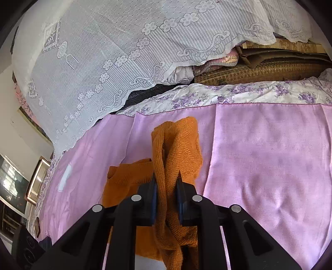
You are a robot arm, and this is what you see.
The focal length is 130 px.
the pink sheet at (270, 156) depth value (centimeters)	15.8
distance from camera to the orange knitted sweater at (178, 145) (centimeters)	12.0
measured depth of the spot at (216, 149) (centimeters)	21.8
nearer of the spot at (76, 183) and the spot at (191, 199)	spot at (191, 199)
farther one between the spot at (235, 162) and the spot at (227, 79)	spot at (227, 79)
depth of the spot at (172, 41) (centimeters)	28.8
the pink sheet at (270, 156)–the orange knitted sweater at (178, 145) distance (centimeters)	16.2
